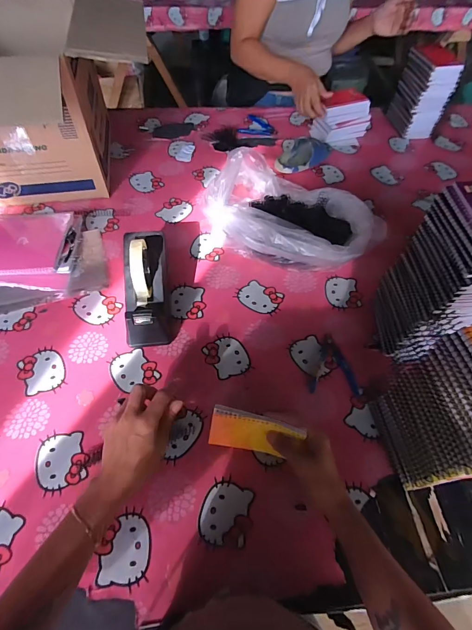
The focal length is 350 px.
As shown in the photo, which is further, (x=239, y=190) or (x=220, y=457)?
(x=239, y=190)

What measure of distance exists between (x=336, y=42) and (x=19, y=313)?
3.937 ft

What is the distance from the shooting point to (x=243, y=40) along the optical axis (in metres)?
0.982

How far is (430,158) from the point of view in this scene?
1024 millimetres

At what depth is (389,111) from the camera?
112.9cm

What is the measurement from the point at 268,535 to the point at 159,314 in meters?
0.378

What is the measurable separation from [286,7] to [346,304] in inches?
33.54

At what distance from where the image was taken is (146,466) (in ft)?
1.405

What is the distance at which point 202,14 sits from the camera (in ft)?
5.801

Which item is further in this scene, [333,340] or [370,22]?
[370,22]

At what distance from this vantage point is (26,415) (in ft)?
1.839

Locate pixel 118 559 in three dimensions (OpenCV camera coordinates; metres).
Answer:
(-0.156, 0.327, 0.463)

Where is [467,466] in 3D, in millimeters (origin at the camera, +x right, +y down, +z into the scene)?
(251, 164, 375)

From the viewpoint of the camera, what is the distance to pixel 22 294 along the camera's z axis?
0.698m

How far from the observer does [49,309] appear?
669mm

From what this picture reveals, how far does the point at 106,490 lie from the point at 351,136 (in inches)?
43.28

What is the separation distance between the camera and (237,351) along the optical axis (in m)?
0.639

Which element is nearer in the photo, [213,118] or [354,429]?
[354,429]

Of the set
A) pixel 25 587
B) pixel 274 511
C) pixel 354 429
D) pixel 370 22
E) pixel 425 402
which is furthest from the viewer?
pixel 370 22

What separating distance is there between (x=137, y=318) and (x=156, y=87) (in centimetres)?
198.5

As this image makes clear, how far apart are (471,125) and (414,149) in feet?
0.827

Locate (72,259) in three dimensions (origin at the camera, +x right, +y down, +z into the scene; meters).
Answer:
(-0.347, -0.118, 0.735)

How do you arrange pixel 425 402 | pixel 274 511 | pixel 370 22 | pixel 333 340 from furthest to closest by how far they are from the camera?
pixel 370 22, pixel 333 340, pixel 274 511, pixel 425 402
